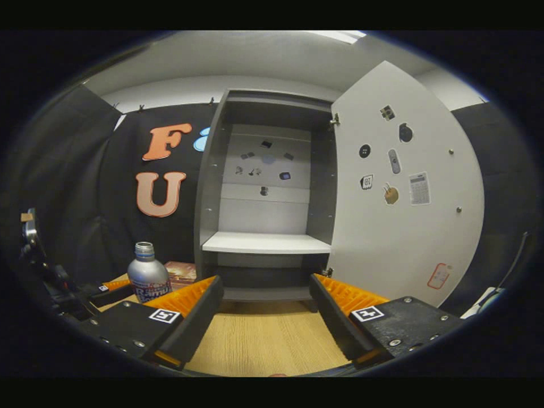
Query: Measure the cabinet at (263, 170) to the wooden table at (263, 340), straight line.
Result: 29.8 inches
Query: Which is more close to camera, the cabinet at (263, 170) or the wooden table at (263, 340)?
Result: the wooden table
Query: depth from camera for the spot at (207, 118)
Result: 38.8 inches
